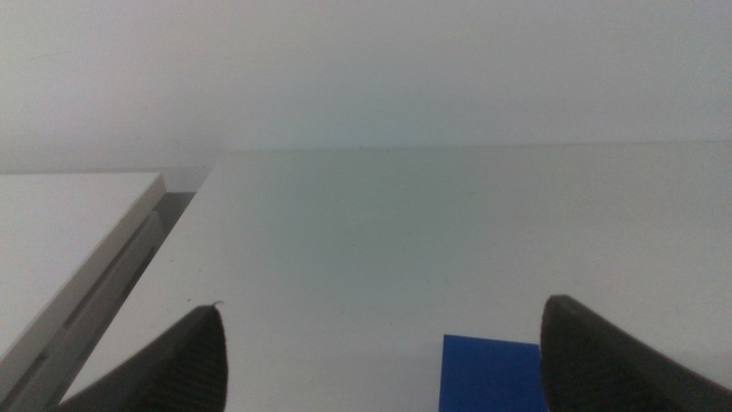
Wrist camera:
Q: i need the depth for the blue cube at (x=491, y=374)
(in inches) No need to be exact.
A: 10
Q: Give me the depth of the surface at (x=249, y=72). (in inches) No need to be exact.
A: 23
Q: Estimate the distance between the camera and the surface at (x=153, y=230). (in inches) No need to be exact.
A: 22
Q: how about the surface at (x=360, y=80), is it farther than 30 in from the camera
Write 1 for yes and 0 for no.
A: 0
Q: Tell me how far it is between the blue cube at (x=491, y=374) and the surface at (x=153, y=230). (in inches) No need to be exact.
A: 16
Q: What's the distance to the surface at (x=550, y=326) from the camera position? (in inches) No need to be exact.
A: 4
Q: What is the true 3D distance from the surface at (x=550, y=326) to the surface at (x=45, y=191)? (in inches) No need to be exact.
A: 23
